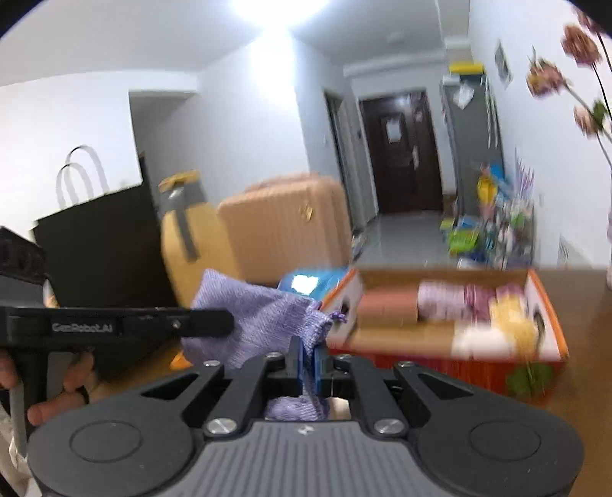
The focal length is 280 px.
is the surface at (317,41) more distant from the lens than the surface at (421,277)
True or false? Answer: True
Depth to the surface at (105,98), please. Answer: 1.86 m
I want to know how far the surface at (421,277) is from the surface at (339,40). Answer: 3.70 m
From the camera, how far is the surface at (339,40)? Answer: 2.66 m
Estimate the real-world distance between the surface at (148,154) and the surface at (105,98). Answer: 1.87 m
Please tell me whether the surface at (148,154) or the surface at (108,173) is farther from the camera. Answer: The surface at (148,154)
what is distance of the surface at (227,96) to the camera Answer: 2.74 m
